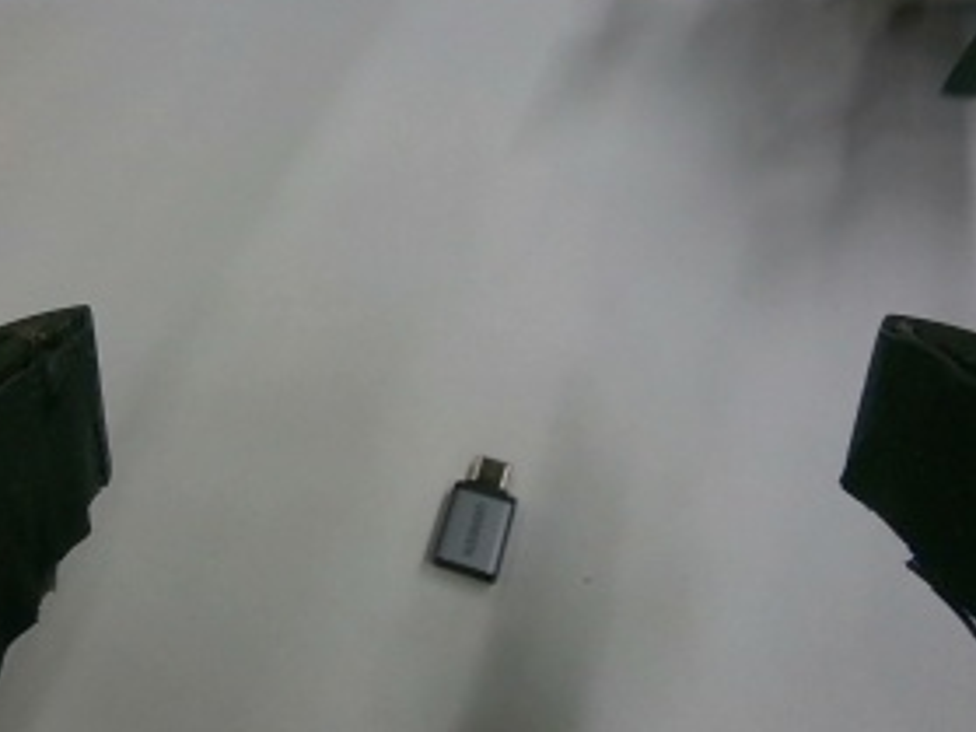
<question>What's the minimum gripper opening that fits around the small grey adapter (metres)? Digits only.</question>
<answer>0.016</answer>
<question>What's the distance from my viewpoint to the small grey adapter (metres)? Digits only.</question>
<answer>0.163</answer>
